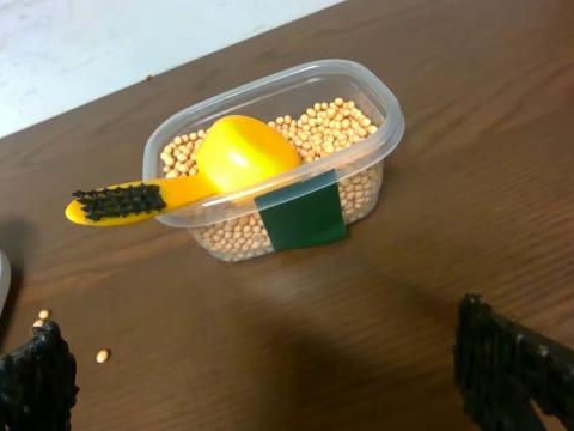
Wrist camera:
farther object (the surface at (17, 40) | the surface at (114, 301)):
surface at (17, 40)
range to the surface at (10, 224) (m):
0.368
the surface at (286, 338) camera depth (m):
0.223
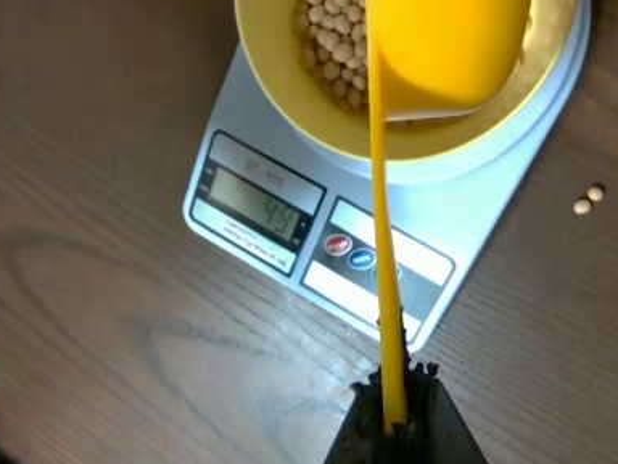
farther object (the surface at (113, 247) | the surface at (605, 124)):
surface at (113, 247)
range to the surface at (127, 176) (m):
0.331
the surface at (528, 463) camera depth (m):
0.268
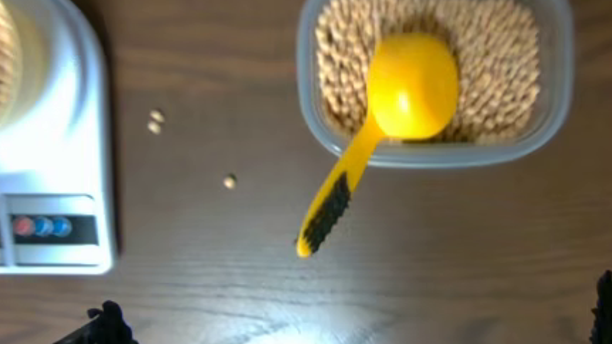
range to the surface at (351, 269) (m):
0.352
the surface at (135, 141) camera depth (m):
0.365
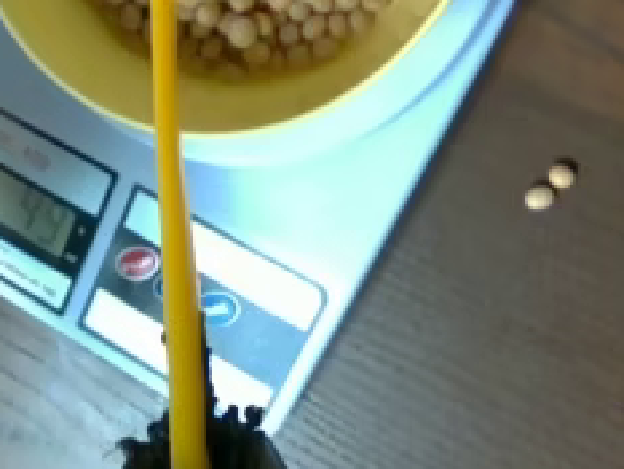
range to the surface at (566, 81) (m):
0.258
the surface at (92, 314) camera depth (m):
0.279
